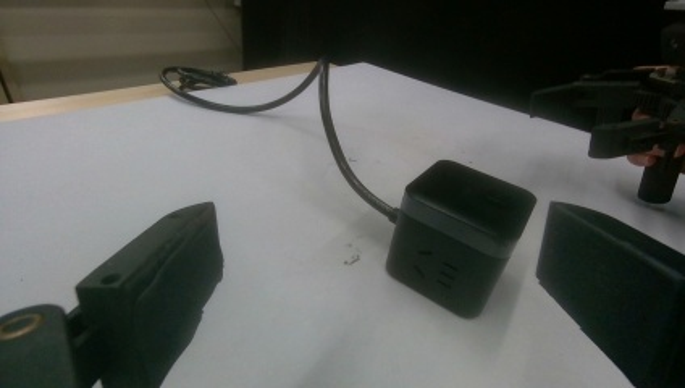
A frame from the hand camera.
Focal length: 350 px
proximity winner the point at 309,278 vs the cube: cube
